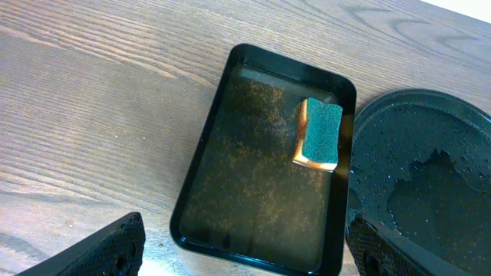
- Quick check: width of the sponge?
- 5.1 centimeters
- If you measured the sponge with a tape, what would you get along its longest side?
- 9.2 centimeters
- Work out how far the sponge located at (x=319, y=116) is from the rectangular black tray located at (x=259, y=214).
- 15.1 centimeters
